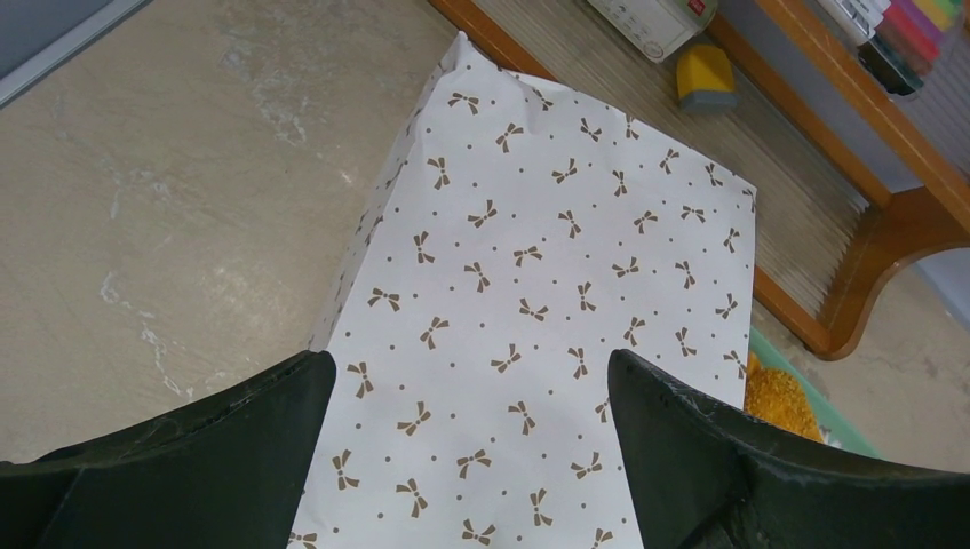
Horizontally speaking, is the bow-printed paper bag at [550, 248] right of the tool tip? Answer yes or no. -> yes
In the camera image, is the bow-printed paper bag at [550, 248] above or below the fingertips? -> above
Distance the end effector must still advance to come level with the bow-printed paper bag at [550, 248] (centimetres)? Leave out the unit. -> 12.9
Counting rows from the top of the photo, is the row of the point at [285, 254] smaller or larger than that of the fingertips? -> smaller
